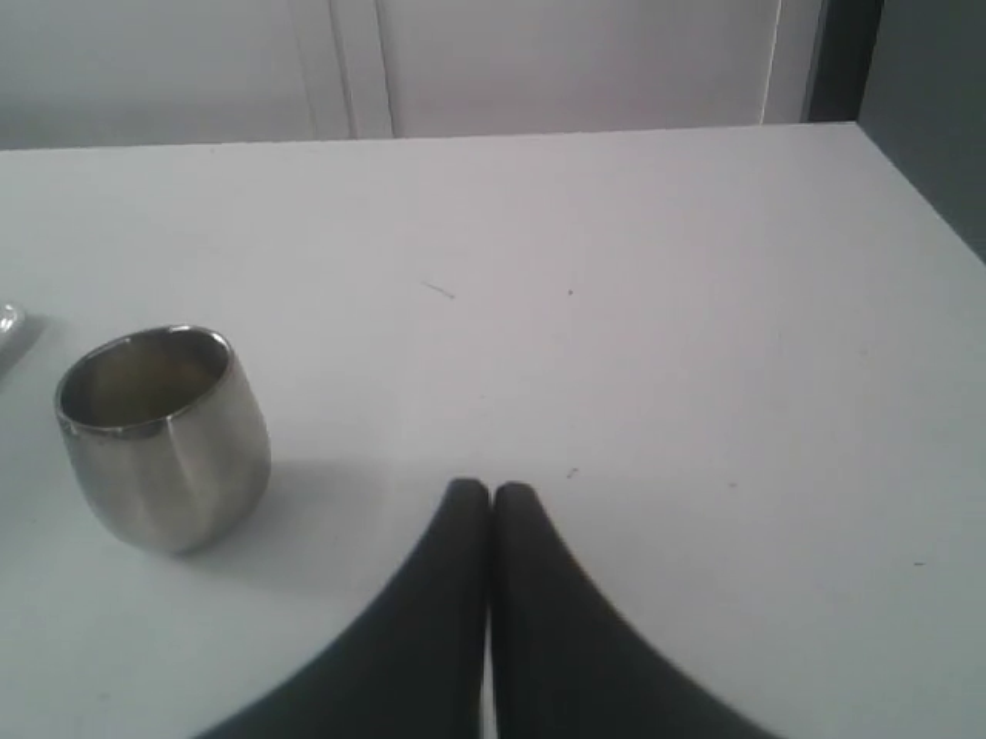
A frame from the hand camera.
Operator: Forward gap along the tool axis between gripper tips and the cup? (in m) Digits only.
Robot: 0.156
Operator: Is the cup further left than the gripper is? (Y/N)
Robot: Y.
